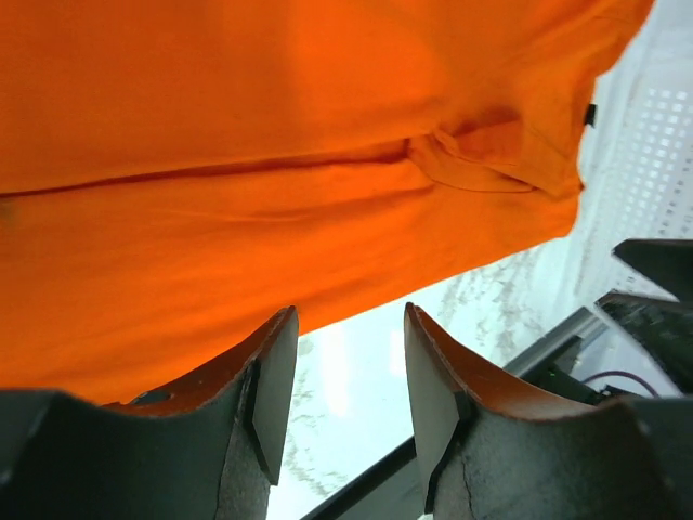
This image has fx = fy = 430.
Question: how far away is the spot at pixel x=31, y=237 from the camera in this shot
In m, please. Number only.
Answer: 0.148

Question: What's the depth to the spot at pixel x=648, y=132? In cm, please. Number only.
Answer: 45.1

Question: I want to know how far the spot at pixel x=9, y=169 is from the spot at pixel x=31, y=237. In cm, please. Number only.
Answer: 2.4

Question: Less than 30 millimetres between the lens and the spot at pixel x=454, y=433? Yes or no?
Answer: no

